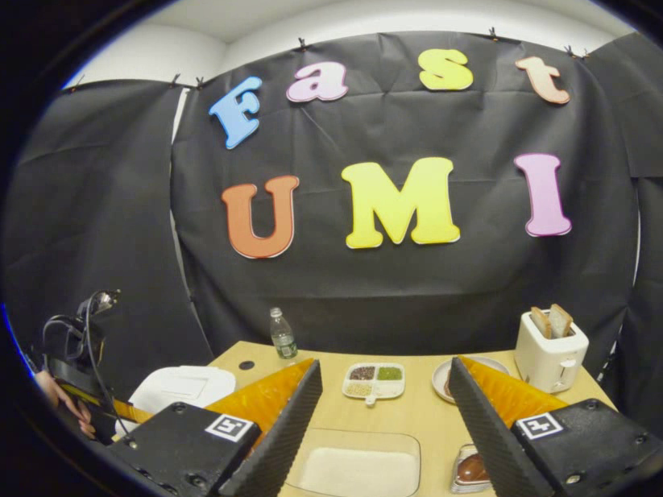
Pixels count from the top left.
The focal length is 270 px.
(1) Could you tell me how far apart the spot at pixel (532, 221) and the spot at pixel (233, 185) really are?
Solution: 1055 millimetres
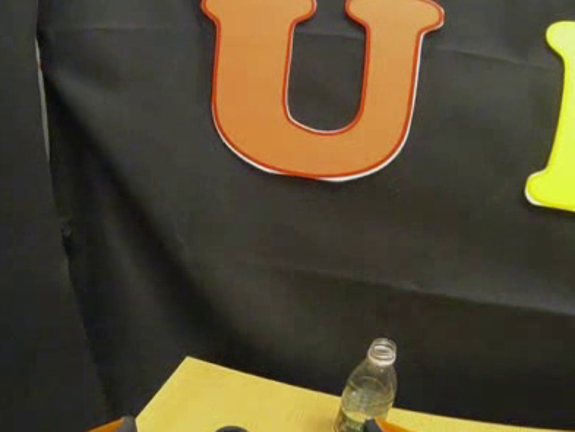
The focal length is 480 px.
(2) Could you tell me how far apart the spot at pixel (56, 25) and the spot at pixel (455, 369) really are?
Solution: 859 millimetres
